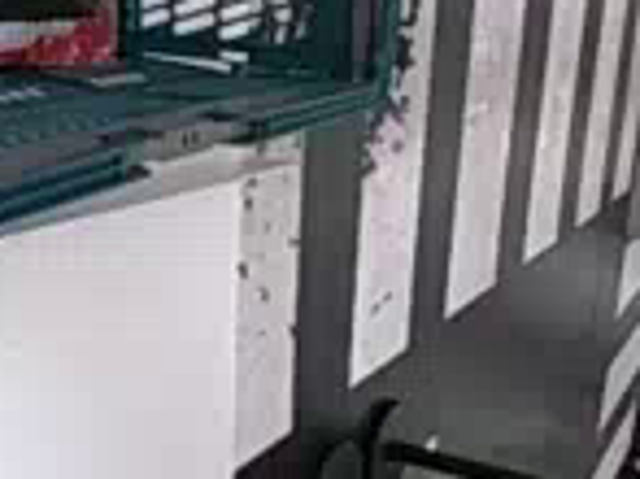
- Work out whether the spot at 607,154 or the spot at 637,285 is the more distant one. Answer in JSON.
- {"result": "spot at 637,285"}
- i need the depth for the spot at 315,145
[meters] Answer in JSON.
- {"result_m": 2.32}
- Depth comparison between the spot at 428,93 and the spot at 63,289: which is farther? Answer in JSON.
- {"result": "spot at 428,93"}
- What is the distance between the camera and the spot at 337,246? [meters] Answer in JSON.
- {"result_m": 2.50}
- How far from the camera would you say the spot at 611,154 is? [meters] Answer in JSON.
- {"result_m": 5.50}
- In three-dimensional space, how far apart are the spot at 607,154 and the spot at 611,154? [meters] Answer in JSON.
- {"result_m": 0.10}
